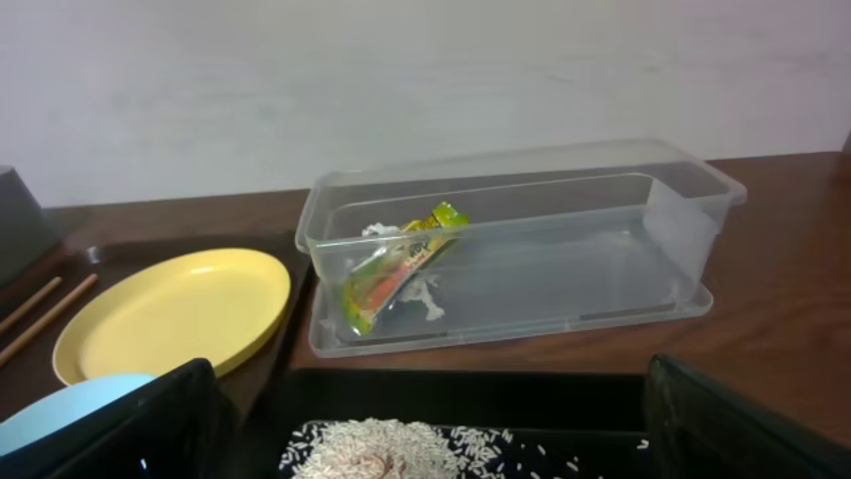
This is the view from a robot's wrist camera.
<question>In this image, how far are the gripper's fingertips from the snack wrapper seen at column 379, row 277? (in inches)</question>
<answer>About 9.5 in from the snack wrapper seen at column 379, row 277.</answer>
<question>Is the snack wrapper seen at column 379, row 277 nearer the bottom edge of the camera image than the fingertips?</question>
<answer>No.</answer>
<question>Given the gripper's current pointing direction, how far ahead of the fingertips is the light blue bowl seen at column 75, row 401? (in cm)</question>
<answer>12.2 cm along the approach axis.</answer>
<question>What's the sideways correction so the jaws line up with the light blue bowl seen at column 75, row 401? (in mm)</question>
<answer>Best guess: 212 mm left.</answer>
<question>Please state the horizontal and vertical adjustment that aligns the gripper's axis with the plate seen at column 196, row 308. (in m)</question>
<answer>The alignment correction needed for the plate seen at column 196, row 308 in the gripper's frame is 0.211 m left and 0.153 m down.</answer>
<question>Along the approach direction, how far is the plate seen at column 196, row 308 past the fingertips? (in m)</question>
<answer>0.261 m more.</answer>
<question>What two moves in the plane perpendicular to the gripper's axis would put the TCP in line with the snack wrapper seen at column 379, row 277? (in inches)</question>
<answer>The sideways and vertical offset from the gripper's axis to the snack wrapper seen at column 379, row 277 is 1.3 in left and 3.7 in down.</answer>
